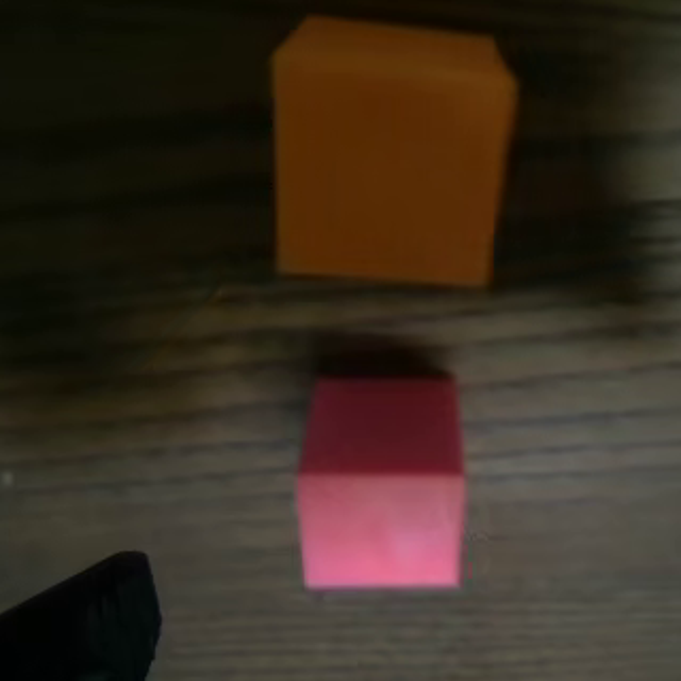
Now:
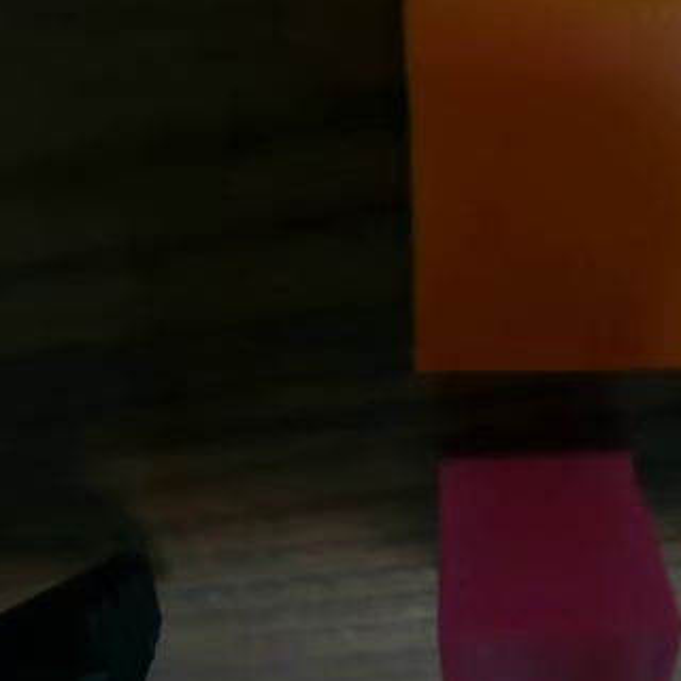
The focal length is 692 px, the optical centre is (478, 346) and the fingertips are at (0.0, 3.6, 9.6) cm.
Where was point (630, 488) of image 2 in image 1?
[448, 401]
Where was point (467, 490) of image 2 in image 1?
[330, 397]
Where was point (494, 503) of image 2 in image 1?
[349, 405]
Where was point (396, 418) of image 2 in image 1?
[282, 342]
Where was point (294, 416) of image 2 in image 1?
[207, 336]
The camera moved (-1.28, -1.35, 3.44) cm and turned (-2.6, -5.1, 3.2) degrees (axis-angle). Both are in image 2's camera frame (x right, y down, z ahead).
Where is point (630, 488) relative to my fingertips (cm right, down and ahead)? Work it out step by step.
Match in image 1: (448, 401)
Lens distortion: small
Corrected for the turn = (448, 401) rotated by (2.6, 5.1, -3.2) degrees = (512, 369)
Disparity in y = 369 - 488 = -119 px
Pixels from centre = 369 - 346 = 23 px
Depth = (focal length * move down - pixels from centre * move ahead) / disparity = (692 * (-1.35) - 23 * 3.44) / (-119) = (-934.2 - 79.12) / (-119) = -1013.32 / (-119) = 8.5 cm
Right of the camera = (x - centre x) * depth / focal length = (630 - 478) * 8.5 / 692 = 1.9 cm
Down from the camera = (y - centre y) * depth / focal length = (488 - 346) * 8.5 / 692 = 1.7 cm
From the fingertips = (right, down, depth) - fingertips = (1.9, 1.7, 8.5) - (0.0, 3.6, 9.6) = (1.9, -1.9, -1.1) cm
Would the fingertips close on that exact spot? no
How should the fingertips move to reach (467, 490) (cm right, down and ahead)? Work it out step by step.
Match in image 1: (330, 397)
Lens distortion: small
Corrected for the turn = (330, 397) rotated by (2.6, 5.1, -3.2) degrees = (396, 371)
Disparity in y = 371 - 490 = -119 px
Pixels from centre = 371 - 346 = 25 px
Depth = (focal length * move down - pixels from centre * move ahead) / disparity = (692 * (-1.35) - 25 * 3.44) / (-119) = (-934.2 - 86) / (-119) = -1020.2 / (-119) = 8.6 cm
Right of the camera = (x - centre x) * depth / focal length = (467 - 478) * 8.6 / 692 = -0.1 cm
Down from the camera = (y - centre y) * depth / focal length = (490 - 346) * 8.6 / 692 = 1.8 cm
From the fingertips = (right, down, depth) - fingertips = (-0.1, 1.8, 8.6) - (0.0, 3.6, 9.6) = (-0.1, -1.8, -1.0) cm
Would the fingertips close on that exact spot? no
